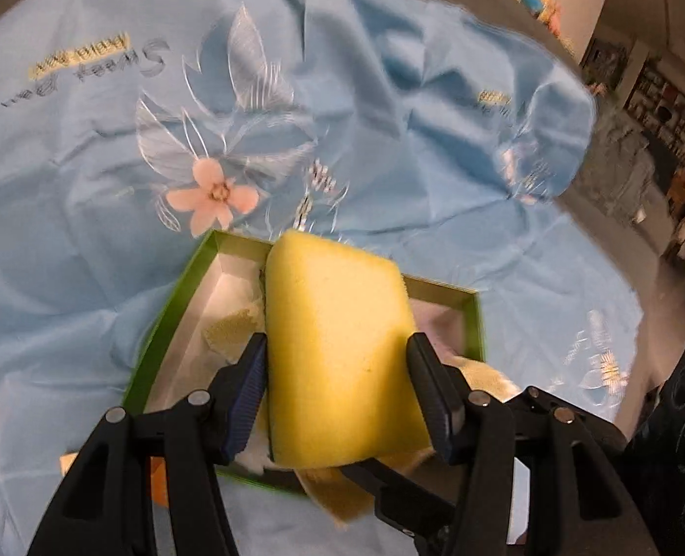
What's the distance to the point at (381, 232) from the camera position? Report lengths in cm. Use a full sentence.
Looking through the camera, the point at (381, 232) is about 43 cm away.

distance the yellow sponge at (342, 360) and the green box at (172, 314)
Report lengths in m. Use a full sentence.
The estimated distance from the green box at (172, 314) to the yellow sponge at (342, 360) is 0.19 m.

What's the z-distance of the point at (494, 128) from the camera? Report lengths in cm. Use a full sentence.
The range from the camera to the point at (494, 128) is 38 cm.

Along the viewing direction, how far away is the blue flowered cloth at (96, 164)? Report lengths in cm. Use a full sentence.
In camera coordinates, the blue flowered cloth at (96, 164) has a depth of 17 cm.

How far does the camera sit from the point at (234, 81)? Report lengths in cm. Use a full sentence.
The point at (234, 81) has a depth from the camera of 20 cm.

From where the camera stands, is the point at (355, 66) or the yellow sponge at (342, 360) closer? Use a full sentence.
Of the point at (355, 66) and the yellow sponge at (342, 360), nearest the camera position is the yellow sponge at (342, 360).

